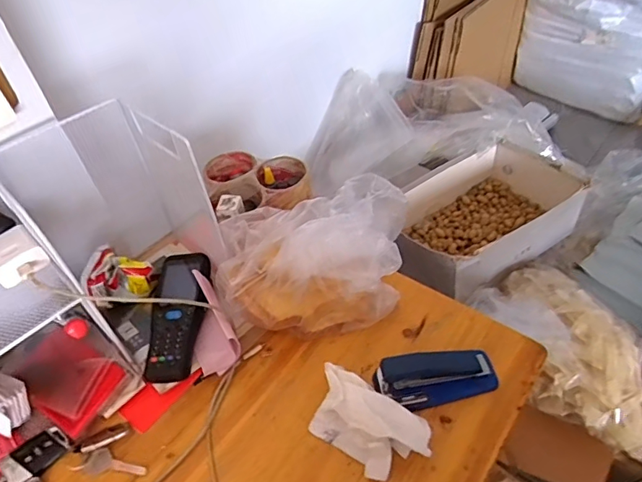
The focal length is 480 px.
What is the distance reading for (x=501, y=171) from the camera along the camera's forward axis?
1.065m

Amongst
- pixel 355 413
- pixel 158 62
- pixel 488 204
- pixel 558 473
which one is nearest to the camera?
pixel 355 413

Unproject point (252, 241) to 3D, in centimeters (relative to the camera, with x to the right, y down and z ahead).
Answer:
(-8.2, 0.0, 58.2)

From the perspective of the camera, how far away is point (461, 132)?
0.999m

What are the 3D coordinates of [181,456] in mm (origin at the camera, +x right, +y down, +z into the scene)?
(-147, 227, 505)

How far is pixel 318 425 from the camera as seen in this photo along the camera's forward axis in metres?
0.510

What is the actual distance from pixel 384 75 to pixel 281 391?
1057mm

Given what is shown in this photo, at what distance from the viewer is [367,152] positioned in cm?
114.0

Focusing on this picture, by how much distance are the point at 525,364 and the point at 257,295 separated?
31.4 centimetres

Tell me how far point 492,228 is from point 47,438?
0.807 meters

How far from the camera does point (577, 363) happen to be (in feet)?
2.328

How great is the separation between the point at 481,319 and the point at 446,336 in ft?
0.166

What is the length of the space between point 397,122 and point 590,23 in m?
0.965

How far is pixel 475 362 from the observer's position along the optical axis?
520mm

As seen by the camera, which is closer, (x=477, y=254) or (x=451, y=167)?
(x=477, y=254)

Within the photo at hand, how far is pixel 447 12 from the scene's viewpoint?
136.1cm

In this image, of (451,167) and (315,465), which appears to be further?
(451,167)

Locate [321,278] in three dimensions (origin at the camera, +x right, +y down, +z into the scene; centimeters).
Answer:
(0.1, 4.3, 55.4)

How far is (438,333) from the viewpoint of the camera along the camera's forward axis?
58.5cm

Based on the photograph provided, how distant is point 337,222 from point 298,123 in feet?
2.332

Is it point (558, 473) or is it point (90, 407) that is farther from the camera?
point (558, 473)

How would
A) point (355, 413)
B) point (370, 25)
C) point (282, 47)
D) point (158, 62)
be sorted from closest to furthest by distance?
1. point (355, 413)
2. point (158, 62)
3. point (282, 47)
4. point (370, 25)

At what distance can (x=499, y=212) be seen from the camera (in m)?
1.015
